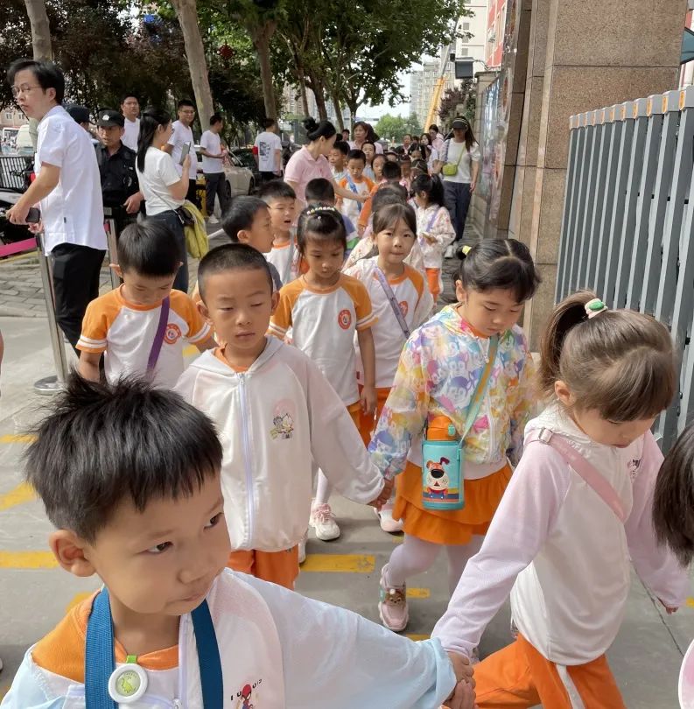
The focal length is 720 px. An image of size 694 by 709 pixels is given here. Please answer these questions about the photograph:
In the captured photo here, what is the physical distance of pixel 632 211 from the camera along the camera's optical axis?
13.5 feet

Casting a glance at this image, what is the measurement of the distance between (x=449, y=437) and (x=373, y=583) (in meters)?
0.90

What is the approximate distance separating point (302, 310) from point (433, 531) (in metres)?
1.26

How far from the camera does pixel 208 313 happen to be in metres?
2.43

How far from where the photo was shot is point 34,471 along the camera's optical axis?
118cm

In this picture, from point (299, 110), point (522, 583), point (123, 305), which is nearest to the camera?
point (522, 583)

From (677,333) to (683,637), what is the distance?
4.34 feet

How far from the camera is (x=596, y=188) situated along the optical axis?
186 inches

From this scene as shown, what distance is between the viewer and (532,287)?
8.14 ft

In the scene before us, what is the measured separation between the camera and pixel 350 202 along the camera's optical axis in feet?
27.5

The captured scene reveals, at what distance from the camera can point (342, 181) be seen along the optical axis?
27.6 ft

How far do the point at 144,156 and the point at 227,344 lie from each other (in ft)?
12.8

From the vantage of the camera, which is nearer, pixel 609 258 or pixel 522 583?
pixel 522 583

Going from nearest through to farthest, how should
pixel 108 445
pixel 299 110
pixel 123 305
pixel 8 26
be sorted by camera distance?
pixel 108 445
pixel 123 305
pixel 8 26
pixel 299 110

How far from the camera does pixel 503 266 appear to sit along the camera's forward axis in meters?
2.42

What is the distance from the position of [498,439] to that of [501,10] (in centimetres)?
4451

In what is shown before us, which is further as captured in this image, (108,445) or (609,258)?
(609,258)

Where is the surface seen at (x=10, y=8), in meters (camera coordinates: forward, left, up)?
(23.72, 11.13, 11.46)

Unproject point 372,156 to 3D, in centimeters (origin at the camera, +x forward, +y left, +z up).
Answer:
(1242, -44, 344)

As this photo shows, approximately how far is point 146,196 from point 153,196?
0.33 ft

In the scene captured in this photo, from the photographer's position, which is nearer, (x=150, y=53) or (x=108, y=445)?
(x=108, y=445)

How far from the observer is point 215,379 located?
229 centimetres

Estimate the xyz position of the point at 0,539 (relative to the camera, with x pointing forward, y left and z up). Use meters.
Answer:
(3.38, 1.63, -0.87)
